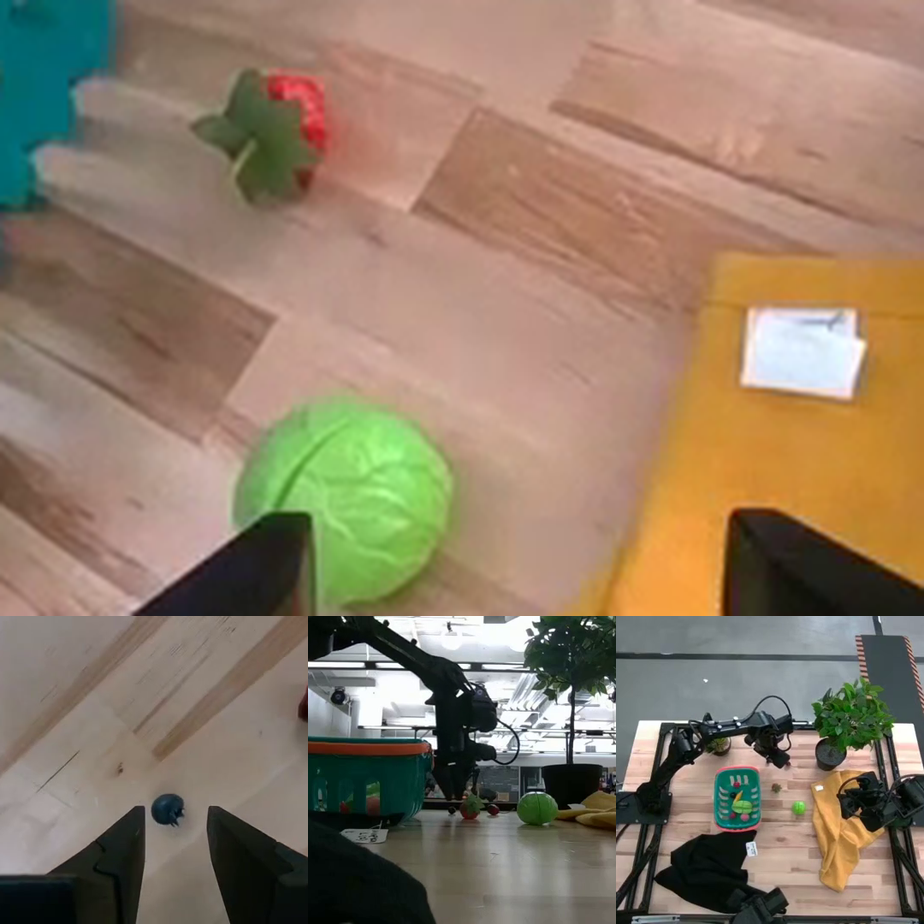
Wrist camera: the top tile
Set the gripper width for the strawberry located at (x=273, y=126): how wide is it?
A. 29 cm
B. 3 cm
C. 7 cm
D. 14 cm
B.
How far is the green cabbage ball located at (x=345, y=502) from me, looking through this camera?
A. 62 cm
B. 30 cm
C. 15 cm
B.
